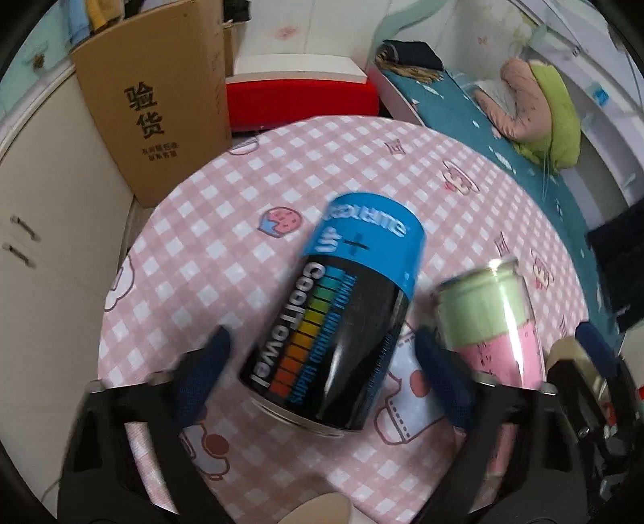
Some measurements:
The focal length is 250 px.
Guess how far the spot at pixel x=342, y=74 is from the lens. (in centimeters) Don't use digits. ninety-two centimetres
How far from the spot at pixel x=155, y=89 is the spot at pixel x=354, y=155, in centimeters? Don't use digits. sixty-nine centimetres
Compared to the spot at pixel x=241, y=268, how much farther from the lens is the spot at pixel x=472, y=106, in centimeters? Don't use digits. eighty-four centimetres
